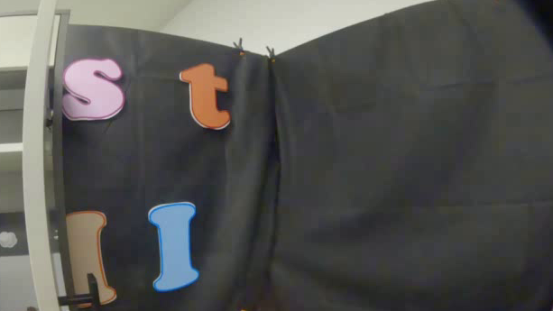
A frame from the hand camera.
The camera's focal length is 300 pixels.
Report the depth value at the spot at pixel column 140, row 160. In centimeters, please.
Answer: 75.5
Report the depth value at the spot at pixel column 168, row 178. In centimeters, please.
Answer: 80.0
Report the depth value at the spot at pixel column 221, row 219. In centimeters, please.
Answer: 88.8
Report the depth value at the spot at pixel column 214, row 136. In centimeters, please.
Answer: 94.9
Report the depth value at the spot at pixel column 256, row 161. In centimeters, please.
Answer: 99.5
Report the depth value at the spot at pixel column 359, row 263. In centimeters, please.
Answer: 81.5
